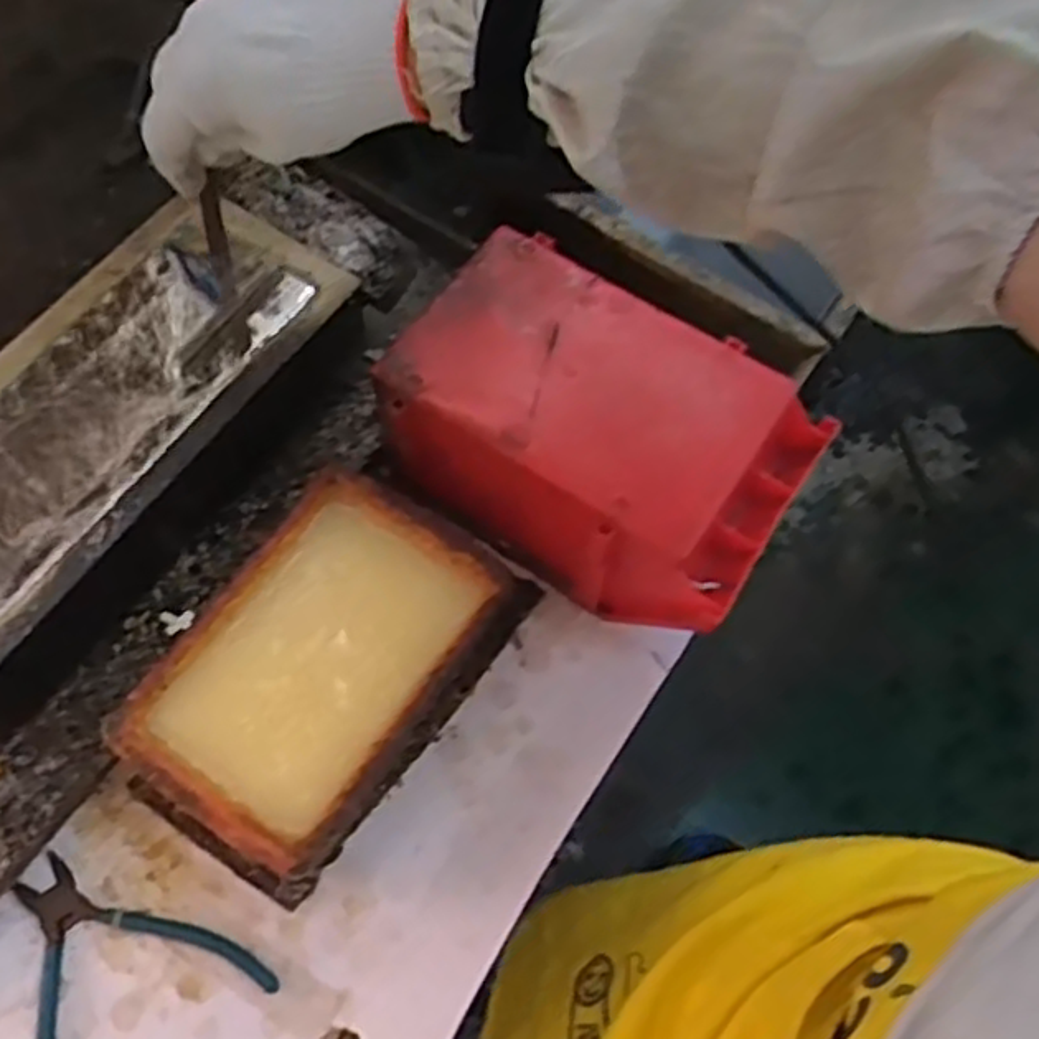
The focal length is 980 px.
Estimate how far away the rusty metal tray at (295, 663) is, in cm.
56.6
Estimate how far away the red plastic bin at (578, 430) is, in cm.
60.2
